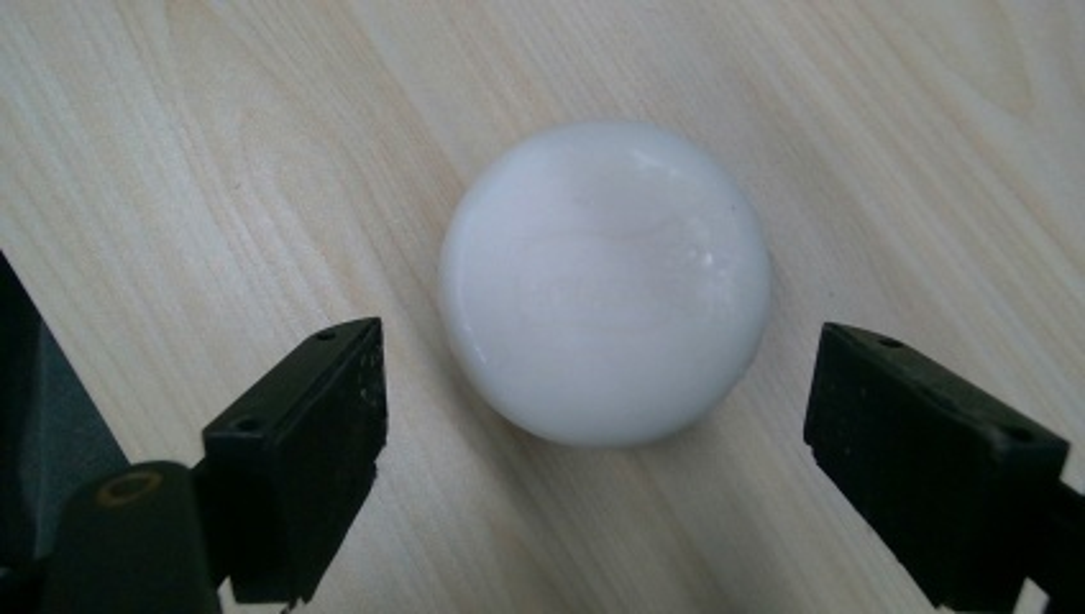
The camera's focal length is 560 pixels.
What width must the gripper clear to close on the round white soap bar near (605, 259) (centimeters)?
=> 6.1cm
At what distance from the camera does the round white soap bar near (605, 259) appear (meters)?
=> 0.103m
